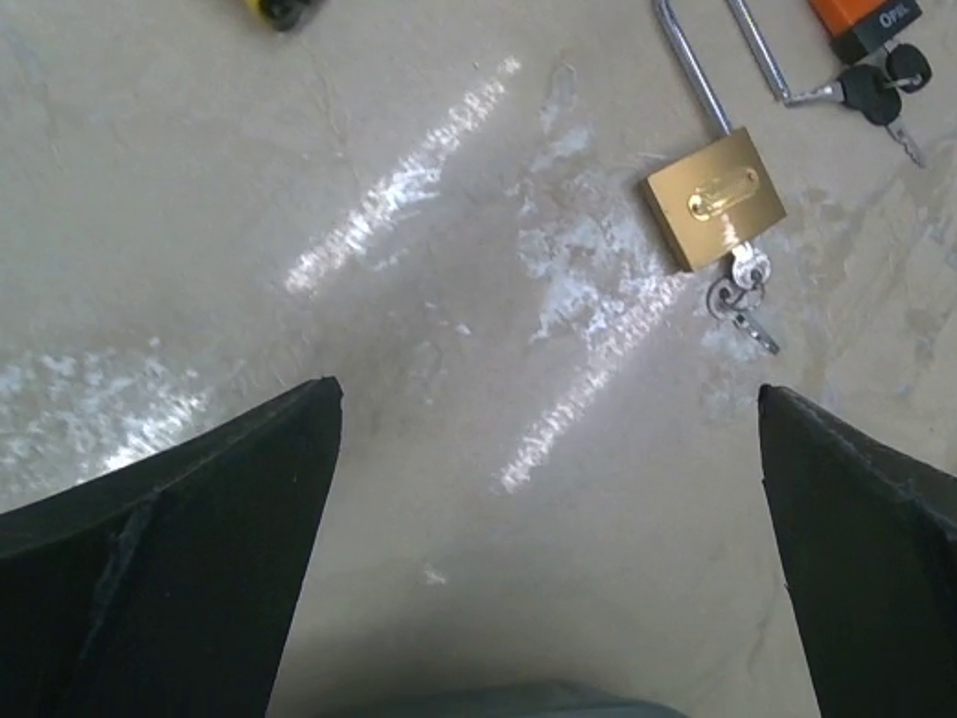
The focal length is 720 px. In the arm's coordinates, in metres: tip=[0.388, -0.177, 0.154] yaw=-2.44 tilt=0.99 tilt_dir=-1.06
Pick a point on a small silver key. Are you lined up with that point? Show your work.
Small silver key: pixel (731, 304)
Spot straight below the gripper: (457, 384)
Error right in the picture ≈ 0.121 m
Error up in the picture ≈ 0.035 m
Picture right, in the arm's axes = (cos(yaw), sin(yaw)) = (cos(-2.44), sin(-2.44)) = (-0.764, -0.645)
Picture up, in the arm's axes = (-sin(yaw), cos(yaw)) = (0.645, -0.764)
Move = error right × picture right + error up × picture up = 0.121 × (-0.764, -0.645) + 0.035 × (0.645, -0.764) = (-0.070, -0.105) m
Target = tip + move = (0.388, -0.177) + (-0.070, -0.105) = (0.318, -0.282) m
Distance to move = √((-0.070)² + (-0.105)²) = 0.126 m
Lined up (within 0.02 m)? 0.126 ≥ 0.02, so no
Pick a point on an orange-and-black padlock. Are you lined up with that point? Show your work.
Orange-and-black padlock: pixel (862, 4)
Spot straight below the gripper: (457, 384)
Error right in the picture ≈ 0.182 m
Error up in the picture ≈ 0.177 m
Picture right, in the arm's axes = (cos(yaw), sin(yaw)) = (cos(-2.44), sin(-2.44)) = (-0.764, -0.645)
Picture up, in the arm's axes = (-sin(yaw), cos(yaw)) = (0.645, -0.764)
Move = error right × picture right + error up × picture up = 0.182 × (-0.764, -0.645) + 0.177 × (0.645, -0.764) = (-0.025, -0.253) m
Target = tip + move = (0.388, -0.177) + (-0.025, -0.253) = (0.363, -0.430) m
Distance to move = √((-0.025)² + (-0.253)²) = 0.254 m
Lined up (within 0.02 m)? 0.254 ≥ 0.02, so no
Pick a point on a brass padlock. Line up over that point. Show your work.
Brass padlock: pixel (714, 197)
Spot straight below the gripper: (457, 384)
Error right in the picture ≈ 0.106 m
Error up in the picture ≈ 0.078 m
Picture right, in the arm's axes = (cos(yaw), sin(yaw)) = (cos(-2.44), sin(-2.44)) = (-0.764, -0.645)
Picture up, in the arm's axes = (-sin(yaw), cos(yaw)) = (0.645, -0.764)
Move = error right × picture right + error up × picture up = 0.106 × (-0.764, -0.645) + 0.078 × (0.645, -0.764) = (-0.031, -0.128) m
Target = tip + move = (0.388, -0.177) + (-0.031, -0.128) = (0.357, -0.305) m
Distance to move = √((-0.031)² + (-0.128)²) = 0.132 m
Lined up already (within 0.02 m)? 0.132 ≥ 0.02, so no
